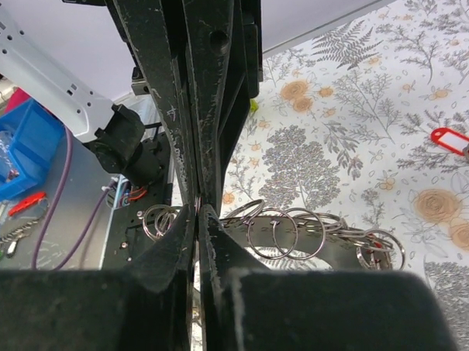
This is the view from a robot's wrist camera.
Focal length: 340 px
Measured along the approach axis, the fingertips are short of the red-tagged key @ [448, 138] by 0.184 m.
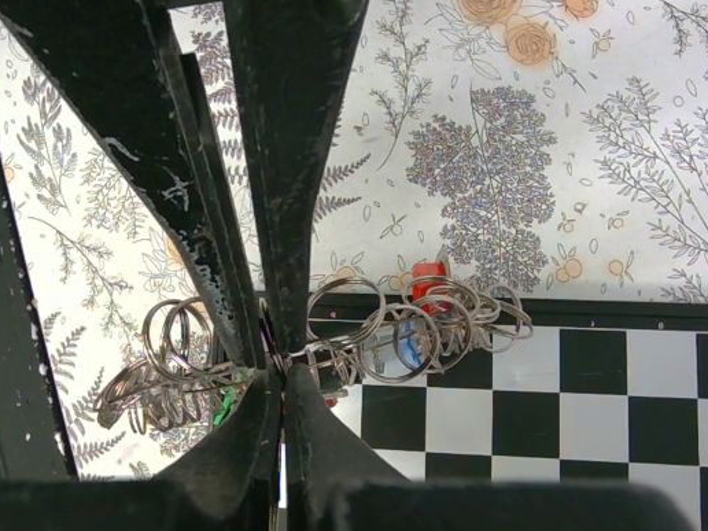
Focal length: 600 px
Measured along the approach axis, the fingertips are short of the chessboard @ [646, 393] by 0.085 m.
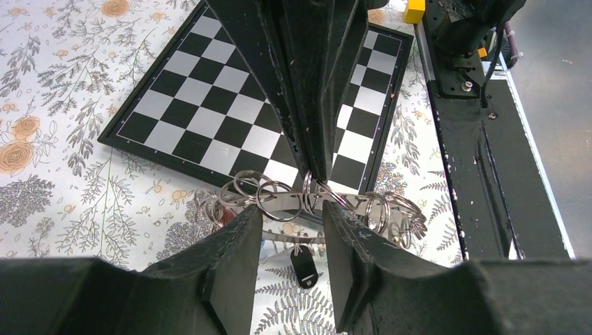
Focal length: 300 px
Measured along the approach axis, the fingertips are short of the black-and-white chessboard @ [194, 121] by 0.194 m.
